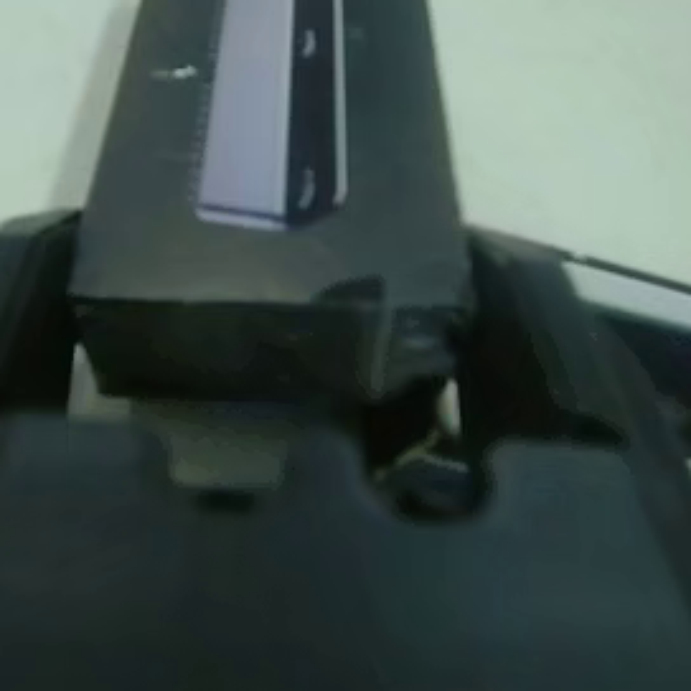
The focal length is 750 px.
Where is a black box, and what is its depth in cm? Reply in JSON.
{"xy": [273, 247], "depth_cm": 9.7}
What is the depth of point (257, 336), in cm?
9.5
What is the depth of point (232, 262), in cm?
9.5
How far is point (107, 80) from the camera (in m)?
0.159
